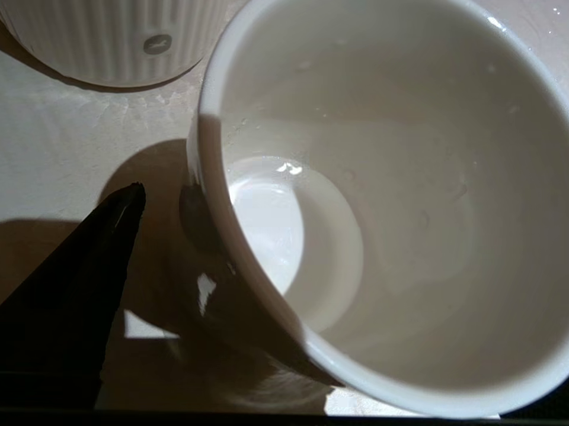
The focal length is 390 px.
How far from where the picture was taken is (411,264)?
0.14m

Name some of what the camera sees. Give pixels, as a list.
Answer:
- cup (406, 196)

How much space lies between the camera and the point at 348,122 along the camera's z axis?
14.2 cm

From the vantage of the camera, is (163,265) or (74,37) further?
(163,265)

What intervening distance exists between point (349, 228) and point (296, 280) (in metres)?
0.03

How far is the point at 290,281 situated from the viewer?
0.526 ft

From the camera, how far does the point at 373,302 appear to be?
14.2 cm

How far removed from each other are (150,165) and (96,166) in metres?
0.02

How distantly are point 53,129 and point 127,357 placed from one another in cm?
9.7

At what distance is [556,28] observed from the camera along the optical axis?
294 millimetres

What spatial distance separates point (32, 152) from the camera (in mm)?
147

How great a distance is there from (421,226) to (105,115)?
13.5cm

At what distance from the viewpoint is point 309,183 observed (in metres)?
0.17

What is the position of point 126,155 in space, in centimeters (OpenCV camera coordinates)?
(-6.8, -2.4, 16.0)

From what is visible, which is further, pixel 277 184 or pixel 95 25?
pixel 277 184

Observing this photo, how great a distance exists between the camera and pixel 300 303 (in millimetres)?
157

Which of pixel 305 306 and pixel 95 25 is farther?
pixel 305 306

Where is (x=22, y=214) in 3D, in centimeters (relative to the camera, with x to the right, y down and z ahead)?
(-10.0, 0.1, 13.9)
